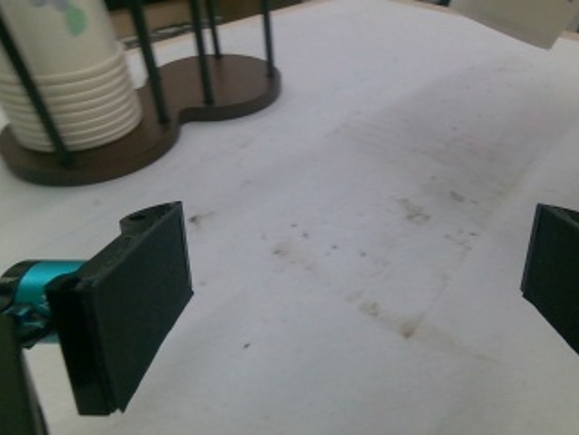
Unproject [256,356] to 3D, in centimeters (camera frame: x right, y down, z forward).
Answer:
(-1.2, 5.2, 14.8)

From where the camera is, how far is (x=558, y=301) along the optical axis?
0.268ft

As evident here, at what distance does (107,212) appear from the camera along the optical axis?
21.3 cm

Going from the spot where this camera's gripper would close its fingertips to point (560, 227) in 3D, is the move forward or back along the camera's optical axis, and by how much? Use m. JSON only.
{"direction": "back", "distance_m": 0.031}

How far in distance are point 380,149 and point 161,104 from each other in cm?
14.4

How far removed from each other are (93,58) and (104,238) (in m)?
0.098

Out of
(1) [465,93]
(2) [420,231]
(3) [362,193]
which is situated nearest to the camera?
(2) [420,231]

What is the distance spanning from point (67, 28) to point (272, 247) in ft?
0.490

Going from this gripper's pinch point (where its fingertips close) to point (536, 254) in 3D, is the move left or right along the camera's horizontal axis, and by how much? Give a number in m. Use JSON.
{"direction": "right", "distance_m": 0.041}

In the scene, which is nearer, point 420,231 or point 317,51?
point 420,231

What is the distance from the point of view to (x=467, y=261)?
0.180 m

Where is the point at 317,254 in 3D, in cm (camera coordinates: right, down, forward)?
(1.4, 1.8, 18.6)

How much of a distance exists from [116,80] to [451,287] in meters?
0.213

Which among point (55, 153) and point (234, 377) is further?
point (55, 153)

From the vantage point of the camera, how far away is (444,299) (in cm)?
16.4

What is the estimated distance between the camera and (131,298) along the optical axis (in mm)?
76

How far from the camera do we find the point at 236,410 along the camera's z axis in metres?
0.133

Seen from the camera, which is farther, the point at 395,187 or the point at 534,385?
the point at 395,187

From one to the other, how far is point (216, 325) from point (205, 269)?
1.23 inches

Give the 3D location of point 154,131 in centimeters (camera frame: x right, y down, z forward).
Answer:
(-8.5, -5.5, 25.6)

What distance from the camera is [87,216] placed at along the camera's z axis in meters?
0.211

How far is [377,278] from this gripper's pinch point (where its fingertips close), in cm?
6.8

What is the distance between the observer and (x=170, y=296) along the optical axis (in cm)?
9.1

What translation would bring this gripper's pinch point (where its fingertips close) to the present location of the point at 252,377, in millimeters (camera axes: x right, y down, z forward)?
(-32, 50, 29)

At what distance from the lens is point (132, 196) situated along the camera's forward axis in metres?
0.223

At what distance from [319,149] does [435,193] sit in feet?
0.263

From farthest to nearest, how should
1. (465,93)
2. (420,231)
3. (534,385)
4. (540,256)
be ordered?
(465,93)
(420,231)
(534,385)
(540,256)
